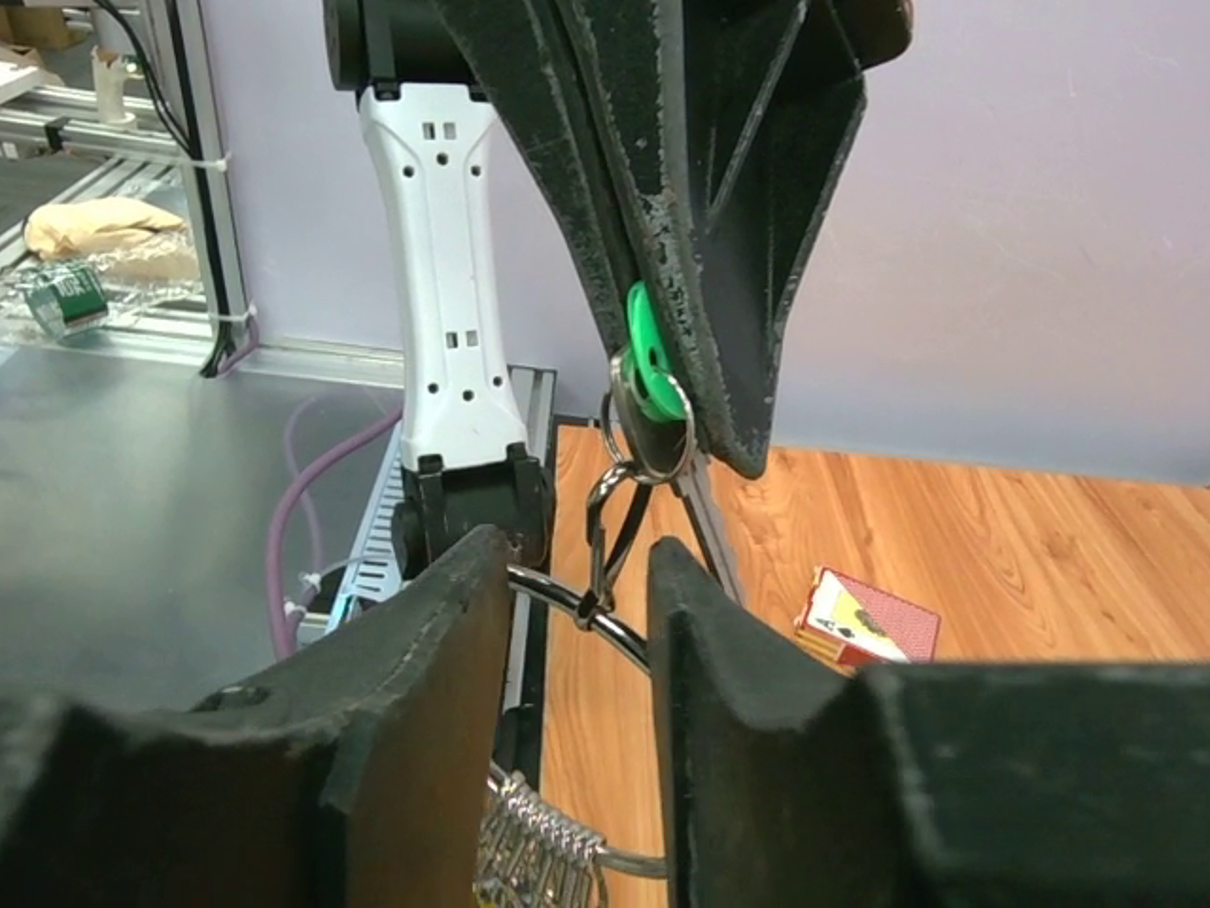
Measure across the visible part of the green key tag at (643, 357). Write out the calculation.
Actual size ~ 1.8 cm
Edge pixels: (627, 308), (664, 421)
Size in pixels = sqrt((664 - 627)**2 + (421 - 308)**2) = 119 px
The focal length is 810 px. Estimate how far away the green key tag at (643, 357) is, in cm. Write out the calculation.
Depth = focal length * actual size / size in pixels = 810 * 1.8 / 119 = 12.3 cm
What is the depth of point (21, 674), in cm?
47.0
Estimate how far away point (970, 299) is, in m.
0.727
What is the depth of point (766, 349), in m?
0.136
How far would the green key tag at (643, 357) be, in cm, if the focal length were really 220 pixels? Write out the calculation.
Depth = focal length * actual size / size in pixels = 220 * 1.8 / 119 = 3.3 cm
